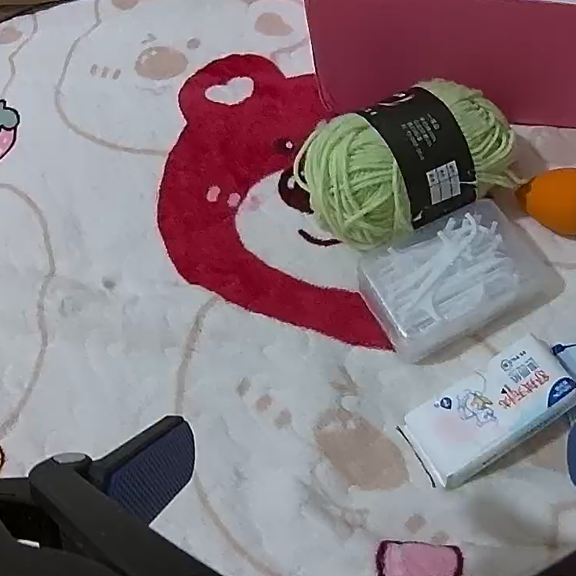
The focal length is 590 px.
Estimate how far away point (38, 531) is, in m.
0.08
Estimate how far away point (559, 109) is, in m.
0.37
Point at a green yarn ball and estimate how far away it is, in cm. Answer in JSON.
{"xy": [400, 164], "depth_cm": 29.6}
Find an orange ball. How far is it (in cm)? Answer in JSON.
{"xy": [565, 203], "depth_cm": 32.7}
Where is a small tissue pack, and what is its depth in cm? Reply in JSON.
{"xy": [490, 411], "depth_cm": 27.4}
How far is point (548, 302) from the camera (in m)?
0.33
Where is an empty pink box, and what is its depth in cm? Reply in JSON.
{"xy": [526, 62], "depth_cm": 32.9}
